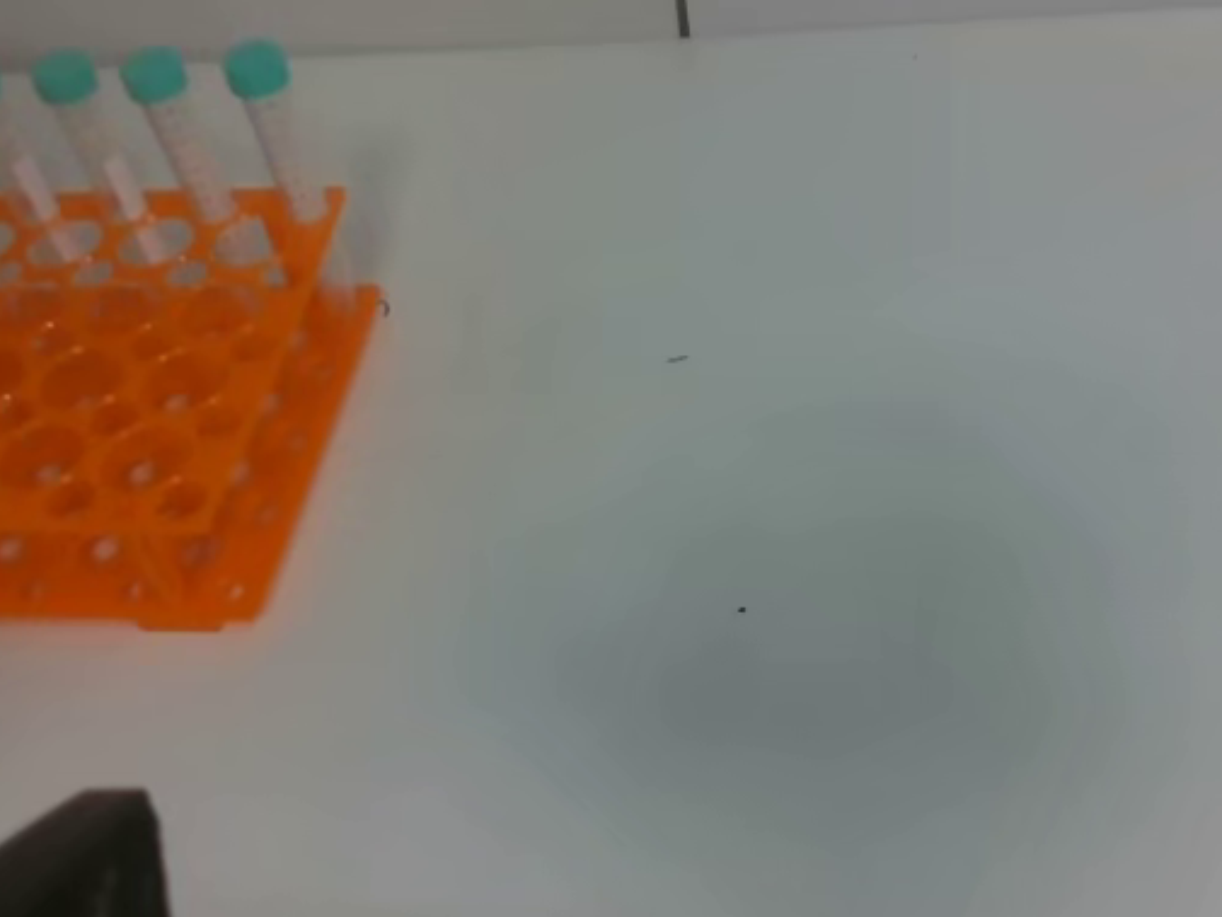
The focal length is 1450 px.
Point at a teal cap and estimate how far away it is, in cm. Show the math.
Location: (257, 64)
Edge pixels: (229, 77), (286, 58)
Span in pixels = √((286 − 229)² + (77 − 58)²) = 60 px
Actual span ≈ 2.0 cm
Distance = focal length × actual span ÷ span in pixels = 1450 × 2.0 ÷ 60 = 48.3 cm
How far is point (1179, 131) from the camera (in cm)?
61.1
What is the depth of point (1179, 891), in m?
0.389
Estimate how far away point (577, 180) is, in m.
0.637
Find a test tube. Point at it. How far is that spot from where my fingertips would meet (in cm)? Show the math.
Where the fingertips would meet: at (731, 896), depth ≈ 12.0 cm
Test tube: at (64, 76), depth ≈ 49.6 cm
Ahead = object depth − fingertip depth = 49.6 − 12.0 = 37.6 cm
Right of the fingertips ≈ -21.0 cm
Down from the fingertips ≈ -18.1 cm
Straight-line distance = √(ahead² + right² + down²) = √(37.6² + (-21.0)² + (-18.1)²) = 46.7 cm
